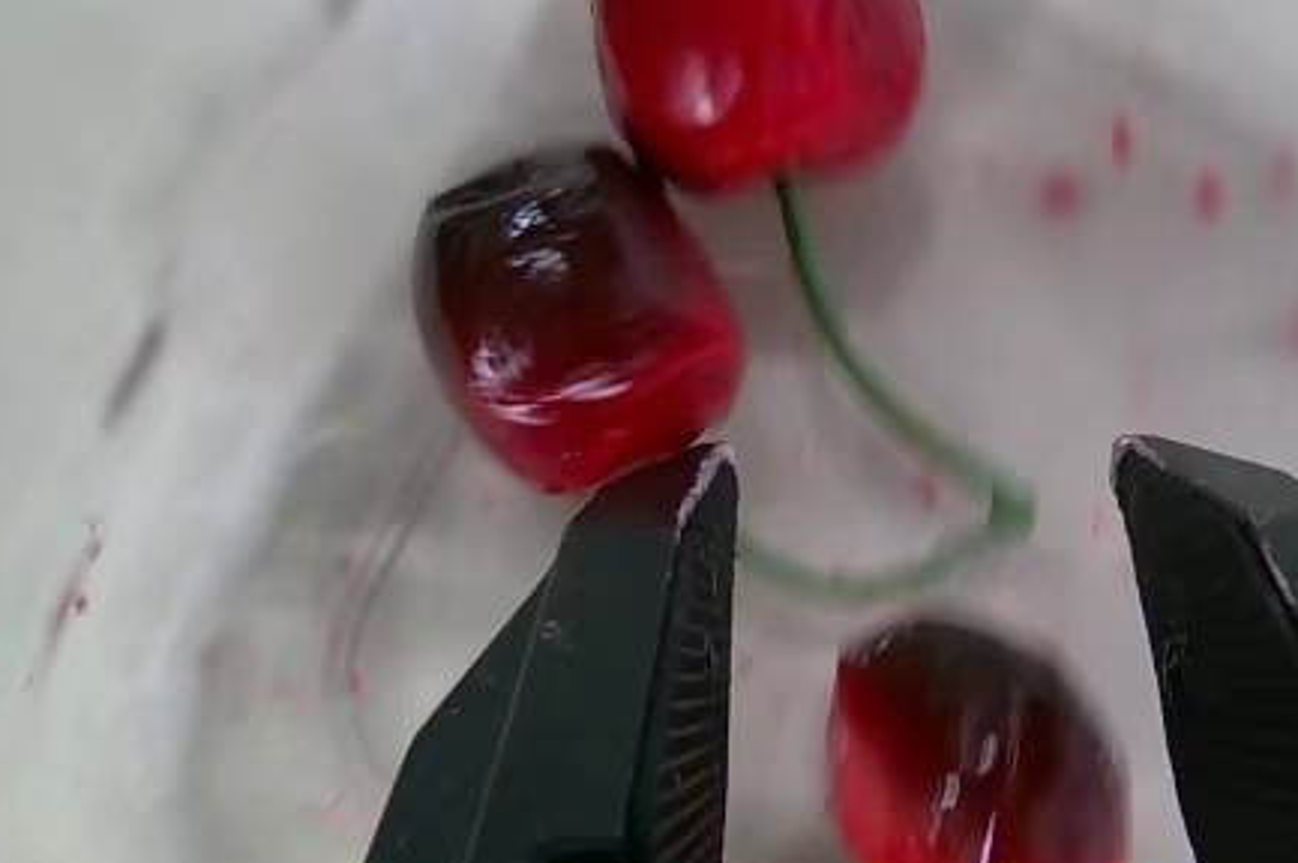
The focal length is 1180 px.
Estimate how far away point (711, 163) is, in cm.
10.3
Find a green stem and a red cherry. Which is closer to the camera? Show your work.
Green stem: at (1008, 498), depth ~ 12.2 cm
Red cherry: at (574, 313), depth ~ 10.0 cm
Comparison: 10.0 < 12.2
Closer: red cherry
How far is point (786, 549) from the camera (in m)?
0.120
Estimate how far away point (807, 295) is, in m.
0.119
